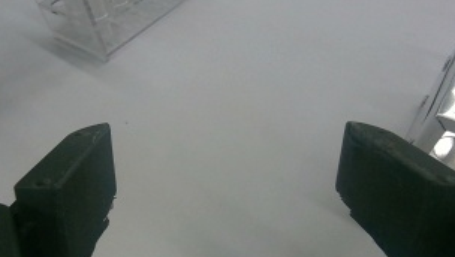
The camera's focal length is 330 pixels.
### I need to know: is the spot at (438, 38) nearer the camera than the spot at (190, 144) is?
No

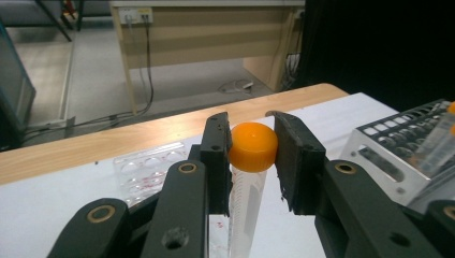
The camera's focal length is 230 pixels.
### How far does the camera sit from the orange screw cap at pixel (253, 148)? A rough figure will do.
It's about 95 mm away.

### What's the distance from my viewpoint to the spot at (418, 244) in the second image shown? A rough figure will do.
About 47 mm.

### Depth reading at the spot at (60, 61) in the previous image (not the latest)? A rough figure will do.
Close to 279 mm.

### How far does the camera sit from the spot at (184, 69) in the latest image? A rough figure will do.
It's 2311 mm away.

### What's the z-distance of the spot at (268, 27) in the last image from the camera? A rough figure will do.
Depth: 1606 mm.

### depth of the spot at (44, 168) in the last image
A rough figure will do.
That's 348 mm.

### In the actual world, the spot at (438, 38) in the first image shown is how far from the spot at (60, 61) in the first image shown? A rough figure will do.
316 mm or so.

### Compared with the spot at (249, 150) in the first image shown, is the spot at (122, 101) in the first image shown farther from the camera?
Yes

